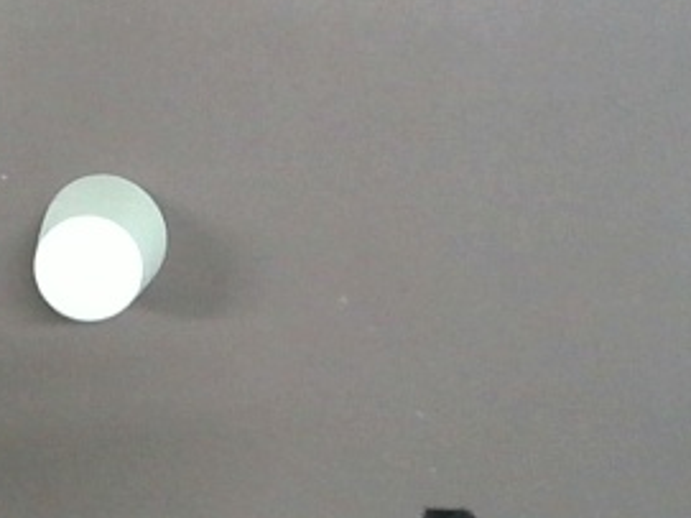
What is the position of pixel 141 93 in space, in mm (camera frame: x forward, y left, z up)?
(565, 119, 97)

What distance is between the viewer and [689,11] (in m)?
0.60

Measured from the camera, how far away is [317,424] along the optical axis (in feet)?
2.05

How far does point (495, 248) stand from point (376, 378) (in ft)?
0.35

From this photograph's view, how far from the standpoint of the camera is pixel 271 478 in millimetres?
627

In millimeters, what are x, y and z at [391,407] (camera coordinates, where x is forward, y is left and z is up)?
(627, -26, -90)

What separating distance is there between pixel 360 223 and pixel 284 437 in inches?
5.59

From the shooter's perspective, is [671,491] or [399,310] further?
[671,491]

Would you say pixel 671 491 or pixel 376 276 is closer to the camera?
pixel 376 276

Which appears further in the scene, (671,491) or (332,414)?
(671,491)

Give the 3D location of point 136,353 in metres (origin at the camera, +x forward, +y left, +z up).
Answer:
(0.598, 0.128, -0.058)

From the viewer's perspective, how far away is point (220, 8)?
1.841 ft

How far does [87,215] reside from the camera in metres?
0.51

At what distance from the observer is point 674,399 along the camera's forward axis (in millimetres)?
650

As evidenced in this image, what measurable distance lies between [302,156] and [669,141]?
0.707ft

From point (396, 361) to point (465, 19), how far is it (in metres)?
0.21

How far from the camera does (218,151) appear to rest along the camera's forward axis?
0.58 m

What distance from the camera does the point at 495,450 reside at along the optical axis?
2.108 feet

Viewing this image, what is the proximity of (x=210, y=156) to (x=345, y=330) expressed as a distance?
13.4cm

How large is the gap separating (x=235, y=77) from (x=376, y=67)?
3.22 inches

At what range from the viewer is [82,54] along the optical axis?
555 millimetres
